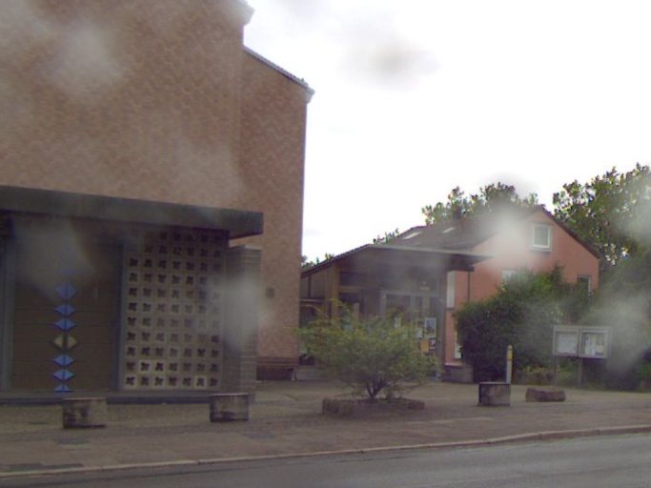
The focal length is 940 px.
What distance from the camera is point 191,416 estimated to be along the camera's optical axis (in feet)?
47.5

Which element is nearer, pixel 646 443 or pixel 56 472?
pixel 56 472

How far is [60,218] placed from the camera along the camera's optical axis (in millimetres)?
19999

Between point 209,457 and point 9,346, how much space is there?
9.70 meters

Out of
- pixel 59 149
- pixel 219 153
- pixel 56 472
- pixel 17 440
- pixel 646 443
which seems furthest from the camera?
pixel 219 153

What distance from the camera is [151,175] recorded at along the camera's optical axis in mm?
24597

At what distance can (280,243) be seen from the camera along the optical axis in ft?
94.5

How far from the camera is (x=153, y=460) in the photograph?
35.6 ft

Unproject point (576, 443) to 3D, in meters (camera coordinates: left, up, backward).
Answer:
(-3.22, -2.46, -11.66)

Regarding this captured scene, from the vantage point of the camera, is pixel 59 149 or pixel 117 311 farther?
pixel 59 149

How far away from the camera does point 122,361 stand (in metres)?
20.3

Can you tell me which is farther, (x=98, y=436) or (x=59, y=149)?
(x=59, y=149)

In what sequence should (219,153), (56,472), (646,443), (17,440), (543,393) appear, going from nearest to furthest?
(56,472) < (646,443) < (17,440) < (543,393) < (219,153)

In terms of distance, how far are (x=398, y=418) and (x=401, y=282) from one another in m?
16.3

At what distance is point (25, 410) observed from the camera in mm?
16211

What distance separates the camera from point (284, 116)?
95.5 ft

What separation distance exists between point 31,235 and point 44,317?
160cm

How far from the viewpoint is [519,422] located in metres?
13.9

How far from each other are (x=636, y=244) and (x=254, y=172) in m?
26.6

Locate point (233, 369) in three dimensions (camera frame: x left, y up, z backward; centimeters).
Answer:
(190, -258, -2027)

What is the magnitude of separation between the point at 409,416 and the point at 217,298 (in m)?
7.78

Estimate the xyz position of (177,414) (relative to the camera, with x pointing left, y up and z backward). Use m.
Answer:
(2.30, -2.59, -15.08)

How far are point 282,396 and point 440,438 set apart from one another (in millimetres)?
6895
